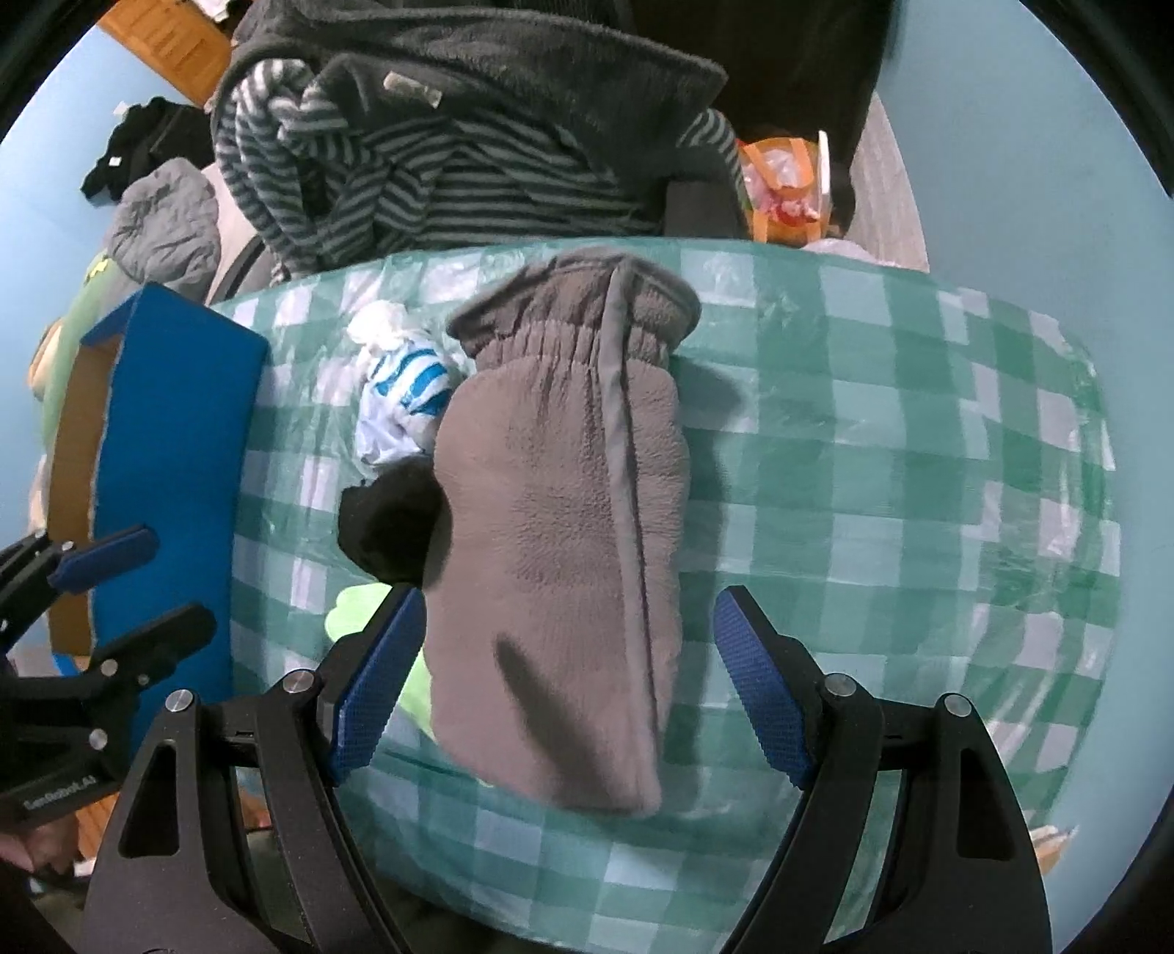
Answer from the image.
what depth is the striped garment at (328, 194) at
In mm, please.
~383 mm

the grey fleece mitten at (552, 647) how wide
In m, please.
~0.081 m

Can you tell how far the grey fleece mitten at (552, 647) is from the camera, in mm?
~137 mm

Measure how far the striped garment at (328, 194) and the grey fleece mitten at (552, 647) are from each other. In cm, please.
~51.6 cm

